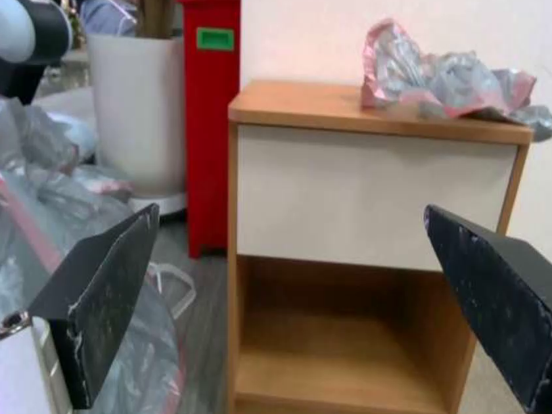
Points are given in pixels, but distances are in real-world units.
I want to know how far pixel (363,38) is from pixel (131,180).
763 millimeters

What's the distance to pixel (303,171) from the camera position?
432 millimeters

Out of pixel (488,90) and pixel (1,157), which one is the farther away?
pixel (1,157)

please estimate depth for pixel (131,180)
1025 millimeters

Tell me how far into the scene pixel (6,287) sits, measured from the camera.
516 millimeters

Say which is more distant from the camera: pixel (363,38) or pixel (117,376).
pixel (363,38)

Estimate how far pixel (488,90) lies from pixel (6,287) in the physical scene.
734 millimeters

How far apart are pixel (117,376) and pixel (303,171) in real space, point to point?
411 millimeters

